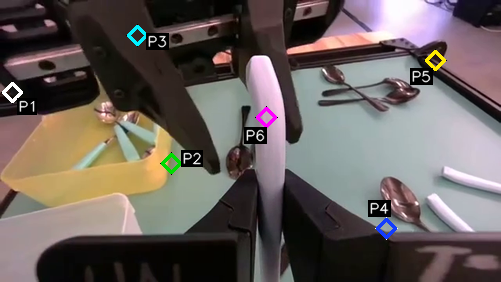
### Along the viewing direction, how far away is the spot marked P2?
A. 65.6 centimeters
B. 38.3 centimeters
B

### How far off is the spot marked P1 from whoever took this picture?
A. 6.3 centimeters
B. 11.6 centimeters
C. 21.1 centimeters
B

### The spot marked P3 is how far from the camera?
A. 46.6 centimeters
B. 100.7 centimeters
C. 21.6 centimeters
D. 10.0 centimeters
D

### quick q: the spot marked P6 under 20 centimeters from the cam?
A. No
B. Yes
B

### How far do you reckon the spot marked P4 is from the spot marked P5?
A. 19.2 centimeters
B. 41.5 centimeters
B

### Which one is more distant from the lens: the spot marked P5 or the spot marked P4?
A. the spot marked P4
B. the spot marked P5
B

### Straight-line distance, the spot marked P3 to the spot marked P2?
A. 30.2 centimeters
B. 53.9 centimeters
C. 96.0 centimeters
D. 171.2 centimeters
A

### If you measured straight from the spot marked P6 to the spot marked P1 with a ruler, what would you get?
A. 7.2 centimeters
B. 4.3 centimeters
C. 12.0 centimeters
C

